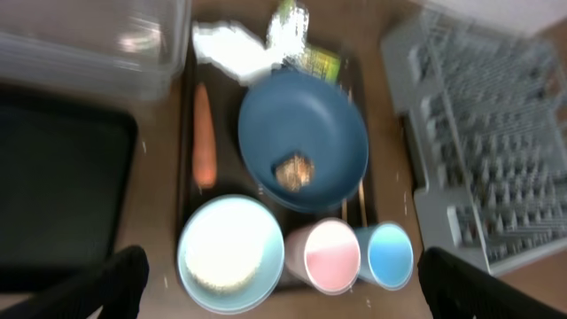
Q1. What's the z-distance of the black tray near <235, 182> from the camera?
A1. 0.384 m

Q2. how far left or right do the fingers have to go to be in line with the carrot
A2. 0.102 m left

Q3. For alignment with the black tray near <235, 182>, is a left correction of the hand required? Return a boolean.
A3. True

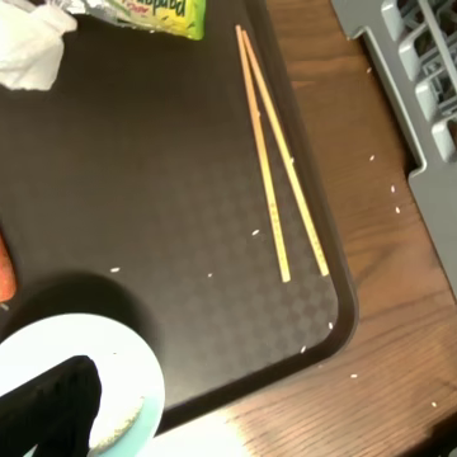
Q4. What's the z-distance of the black tray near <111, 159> from the camera?
A4. 0.338 m

Q5. how far left or right do the fingers have to go to be in line with the black tray
A5. 0.147 m left

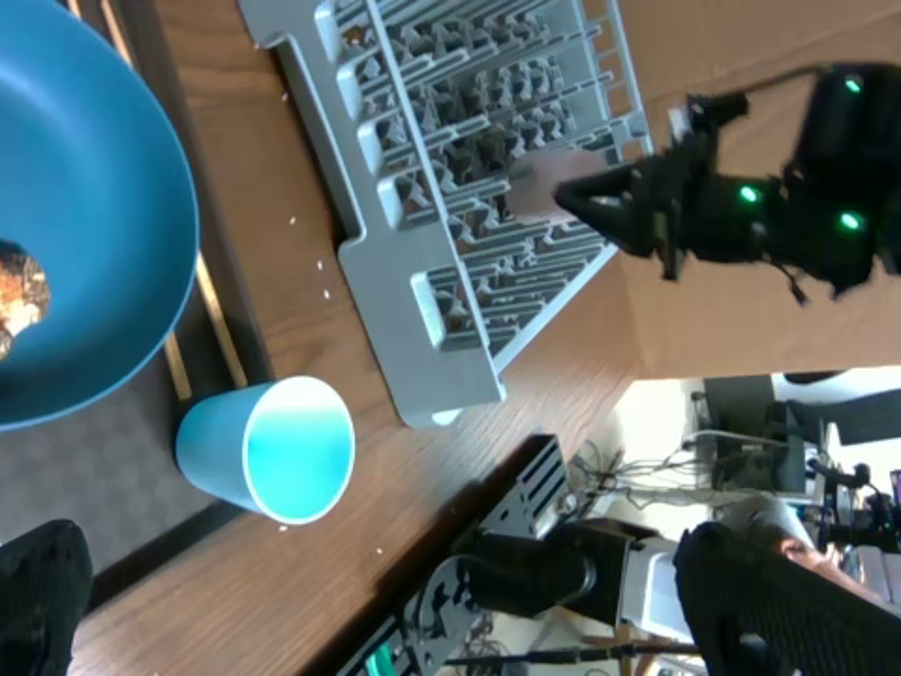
Q6. What's the z-distance of the black tray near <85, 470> from the camera?
A6. 0.318 m

Q7. how far left or right do the fingers have to go to be in line with the black tray
A7. 0.158 m left

